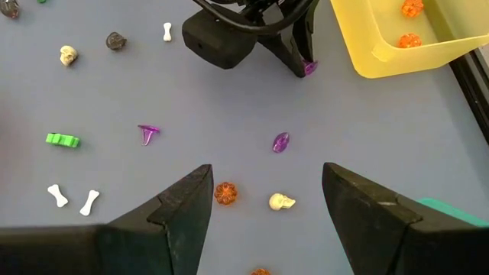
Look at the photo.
Prompt: Still short of the small purple trinket at pixel (x=280, y=142) after the jaws advance 60 mm straight ahead?
Options: Yes | No
Response: Yes

Prompt: Please estimate the fingertips' distance from the yellow tray at pixel (x=451, y=25).
Options: 629 mm | 316 mm | 159 mm | 80 mm
Response: 316 mm

Prompt: Left or right of the claw is the small purple trinket at pixel (x=280, y=142)?
Options: left | right
Response: right

